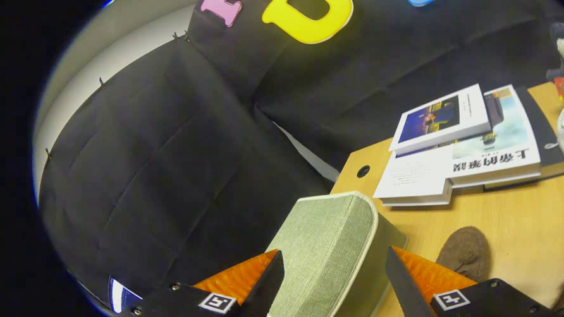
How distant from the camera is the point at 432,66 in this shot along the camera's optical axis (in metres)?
0.421

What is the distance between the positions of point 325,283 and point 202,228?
815 millimetres

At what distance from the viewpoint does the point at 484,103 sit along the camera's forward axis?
243 millimetres

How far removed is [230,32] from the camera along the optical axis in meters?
0.836

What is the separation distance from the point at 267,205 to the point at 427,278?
975 millimetres

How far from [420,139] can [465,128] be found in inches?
4.10

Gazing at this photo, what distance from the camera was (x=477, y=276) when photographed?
0.139 metres

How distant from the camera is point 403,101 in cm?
57.4

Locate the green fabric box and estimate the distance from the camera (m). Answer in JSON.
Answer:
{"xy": [330, 263], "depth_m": 0.238}

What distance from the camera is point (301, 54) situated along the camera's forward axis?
27.64 inches

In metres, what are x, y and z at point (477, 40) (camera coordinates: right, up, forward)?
(0.456, 0.376, 0.259)

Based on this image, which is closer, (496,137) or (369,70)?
(496,137)

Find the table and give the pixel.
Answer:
(519, 231)

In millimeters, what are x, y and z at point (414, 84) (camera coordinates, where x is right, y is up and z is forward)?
(385, 274, 503)

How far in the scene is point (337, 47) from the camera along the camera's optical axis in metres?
0.585

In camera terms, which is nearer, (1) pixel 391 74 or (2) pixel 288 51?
(1) pixel 391 74

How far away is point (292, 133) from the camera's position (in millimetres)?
1106

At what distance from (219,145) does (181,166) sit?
228 millimetres

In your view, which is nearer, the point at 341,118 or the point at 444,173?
the point at 444,173
